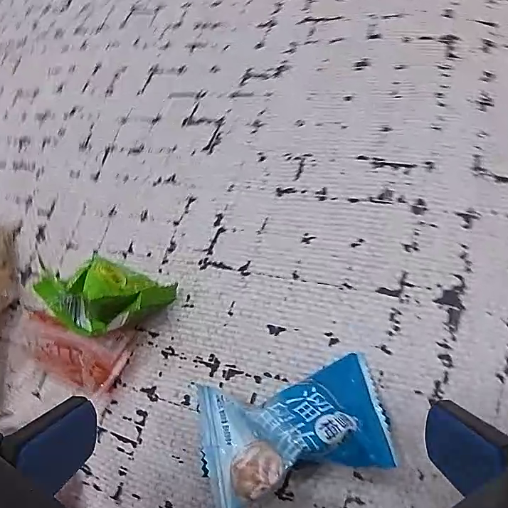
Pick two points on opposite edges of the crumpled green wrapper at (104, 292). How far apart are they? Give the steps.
Real size: about 3.2 cm
Opposite edges: (92, 255), (117, 329)
Size in pixels = sqrt((117 - 92)^2 + (329 - 255)^2) = 78 px
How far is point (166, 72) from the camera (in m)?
0.296
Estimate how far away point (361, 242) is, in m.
0.207
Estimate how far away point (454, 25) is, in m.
0.241
